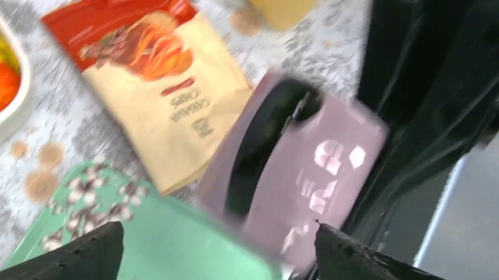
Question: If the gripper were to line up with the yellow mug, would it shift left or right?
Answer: Pretty sure it's right.

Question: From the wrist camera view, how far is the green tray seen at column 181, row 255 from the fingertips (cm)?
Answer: 29.2 cm, roughly.

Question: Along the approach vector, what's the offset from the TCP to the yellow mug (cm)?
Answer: 39.7 cm along the approach axis.

